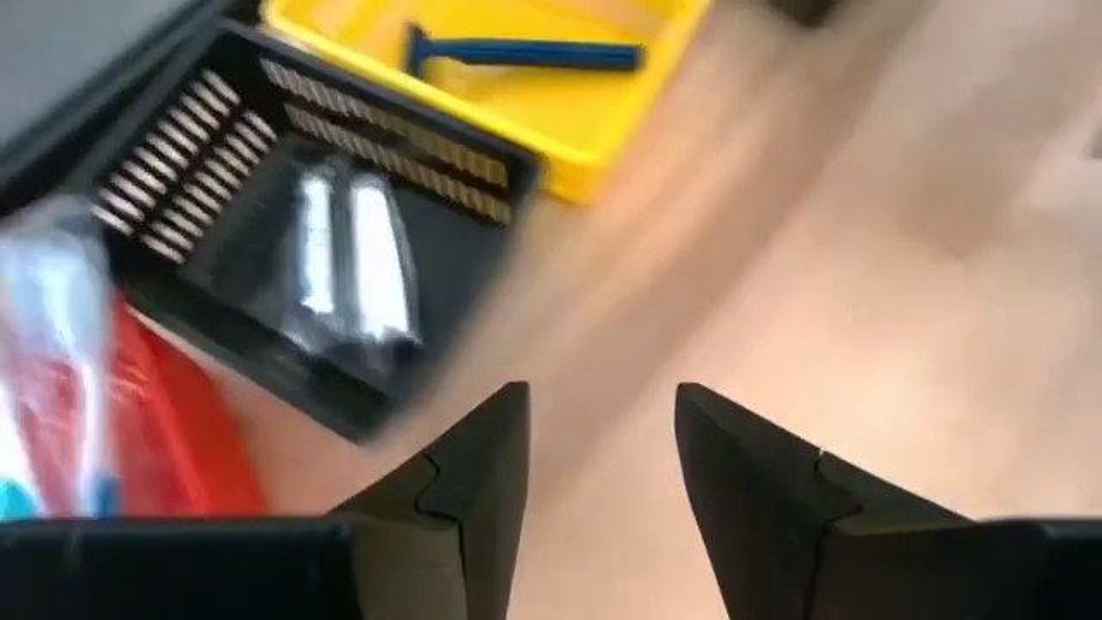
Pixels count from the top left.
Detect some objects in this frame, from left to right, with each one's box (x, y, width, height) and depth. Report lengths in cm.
clear plastic-wrapped item: [0, 196, 122, 322]; 16.6 cm
red plastic bin: [22, 303, 245, 214]; 16.5 cm
black plastic basket: [71, 21, 468, 416]; 23.3 cm
clear plastic-wrapped item: [282, 158, 138, 221]; 22.7 cm
blue razor: [405, 24, 239, 54]; 25.3 cm

